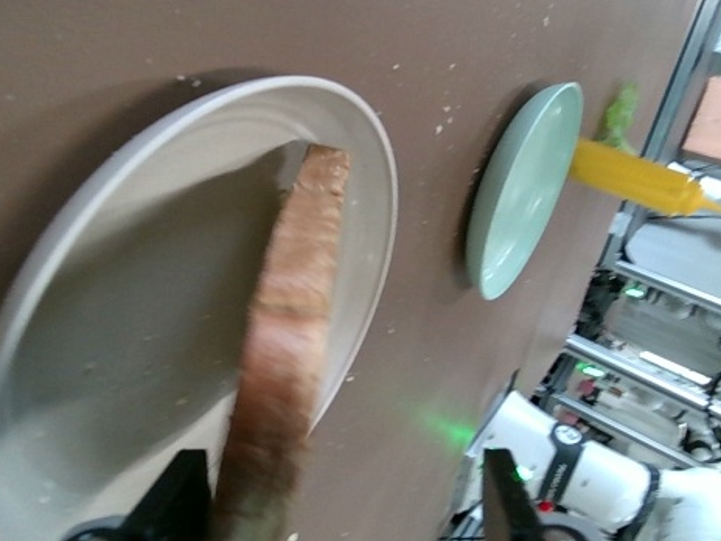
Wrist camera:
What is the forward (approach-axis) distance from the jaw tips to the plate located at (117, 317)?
3.2 cm
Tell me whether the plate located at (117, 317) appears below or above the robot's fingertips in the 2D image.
above
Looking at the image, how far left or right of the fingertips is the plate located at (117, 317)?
7.6 cm to the left
